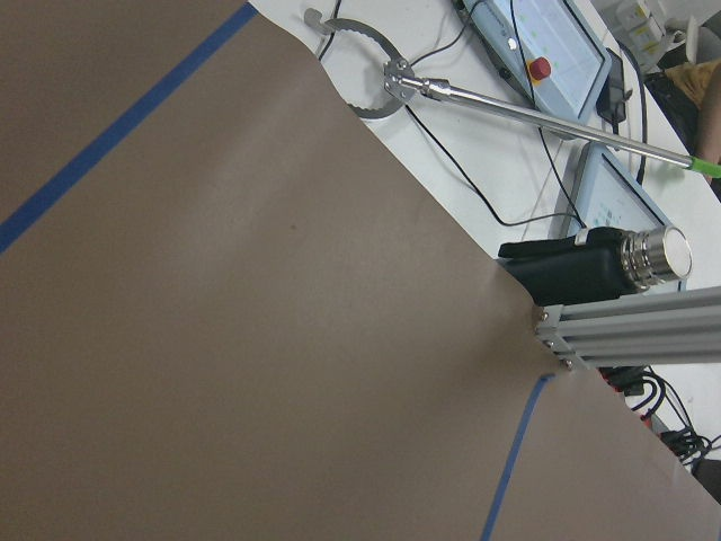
the point at x=526, y=114 vs the point at x=325, y=494, which is further away
The point at x=526, y=114
the point at x=71, y=428 vs the point at x=487, y=458, which is further away
The point at x=487, y=458
Tell me how far it is between the point at x=526, y=114 and the point at x=90, y=502. Round it.
25in
How much distance lies between the point at x=325, y=494 and the point at x=71, y=428, point to point? Round it.
6in
How far does the point at x=188, y=450 lie from the point of view of this shot? Round it.
12in
How far is the point at x=90, y=502 from me, looking through this camera? Round it.
11in
